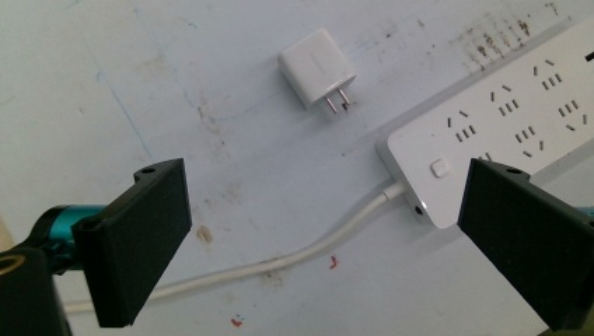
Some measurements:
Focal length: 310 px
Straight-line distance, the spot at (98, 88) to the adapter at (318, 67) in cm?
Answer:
19.0 centimeters.
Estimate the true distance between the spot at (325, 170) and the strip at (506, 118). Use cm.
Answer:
15.0 centimeters.
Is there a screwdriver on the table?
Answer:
No, none in view.
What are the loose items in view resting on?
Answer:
The charger and the power strip are both lying on a marked-up, whitish surface.
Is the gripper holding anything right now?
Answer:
No, the jaws are open with nothing gripped between them.
